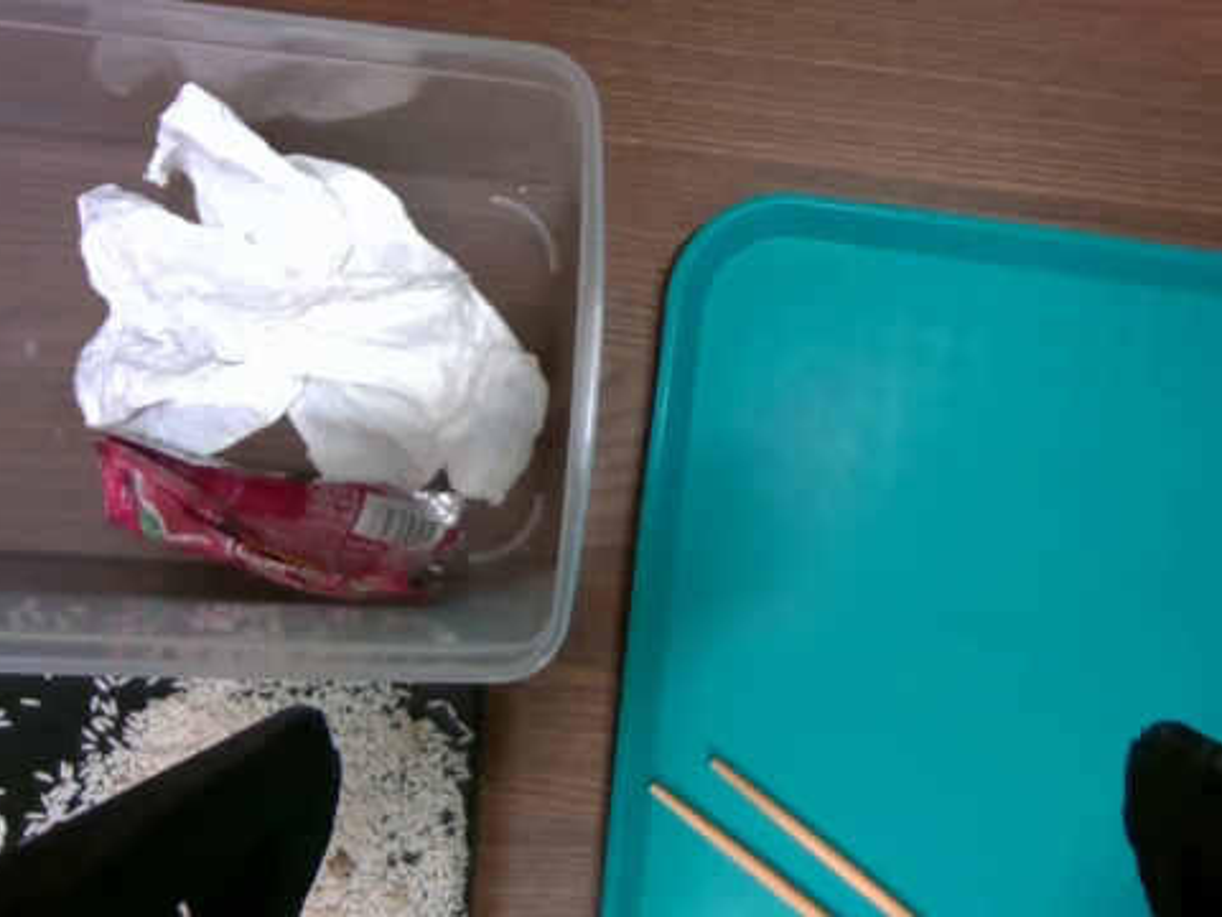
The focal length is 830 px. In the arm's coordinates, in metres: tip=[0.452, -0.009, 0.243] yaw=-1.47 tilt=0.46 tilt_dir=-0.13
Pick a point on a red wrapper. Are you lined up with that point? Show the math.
Red wrapper: pixel (339, 538)
Spot straight below the gripper: (664, 539)
Gap right in the picture ~ -0.121 m
Gap up in the picture ~ 0.001 m
Picture right, in the arm's axes = (cos(yaw), sin(yaw)) = (cos(-1.47), sin(-1.47)) = (0.101, -0.995)
Picture up, in the arm's axes = (-sin(yaw), cos(yaw)) = (0.995, 0.101)
Move = gap right * picture right + gap up * picture up = -0.121 * (0.101, -0.995) + 0.001 * (0.995, 0.101) = (-0.011, 0.120) m
New position = tip + move = (0.452, -0.009) + (-0.011, 0.120) = (0.441, 0.111) m
Distance to move = sqrt((-0.011)**2 + 0.120**2) = 0.121 m
Lined up (within 0.02 m)? 0.121 >= 0.02, so no
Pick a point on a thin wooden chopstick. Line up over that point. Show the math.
Thin wooden chopstick: pixel (673, 803)
Spot straight below the gripper: (664, 539)
Gap right in the picture ~ 0.005 m
Gap up in the picture ~ -0.109 m
Picture right, in the arm's axes = (cos(yaw), sin(yaw)) = (cos(-1.47), sin(-1.47)) = (0.101, -0.995)
Picture up, in the arm's axes = (-sin(yaw), cos(yaw)) = (0.995, 0.101)
Move = gap right * picture right + gap up * picture up = 0.005 * (0.101, -0.995) + (-0.109) * (0.995, 0.101) = (-0.108, -0.016) m
New position = tip + move = (0.452, -0.009) + (-0.108, -0.016) = (0.344, -0.025) m
Distance to move = sqrt((-0.108)**2 + (-0.016)**2) = 0.109 m
Lined up before moving (within 0.02 m)? 0.109 >= 0.02, so no
